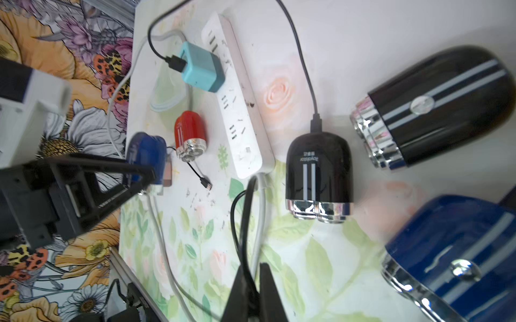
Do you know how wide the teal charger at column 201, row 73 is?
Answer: 4.7 cm.
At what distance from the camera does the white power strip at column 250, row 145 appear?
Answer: 20.1 cm.
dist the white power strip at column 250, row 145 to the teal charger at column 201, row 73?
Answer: 9.8 cm.
